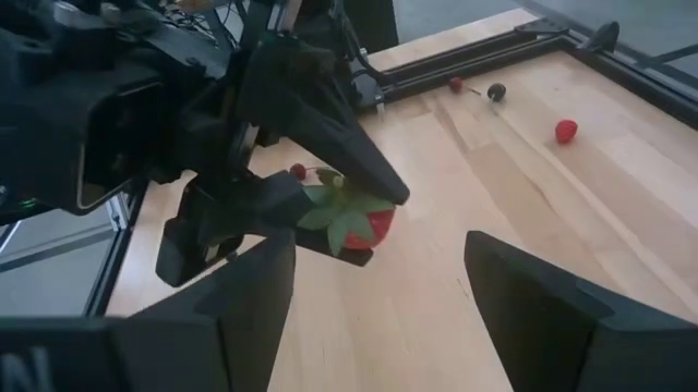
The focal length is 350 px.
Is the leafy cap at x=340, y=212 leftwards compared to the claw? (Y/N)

Y

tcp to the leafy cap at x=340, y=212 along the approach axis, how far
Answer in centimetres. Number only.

5.1

